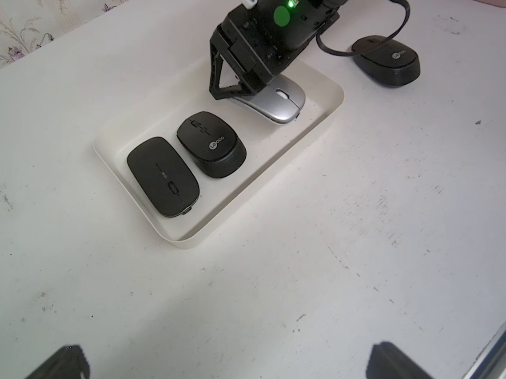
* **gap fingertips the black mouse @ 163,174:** 0.27 metres
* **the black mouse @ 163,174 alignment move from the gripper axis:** 0.08 metres to the left, then 0.05 metres down
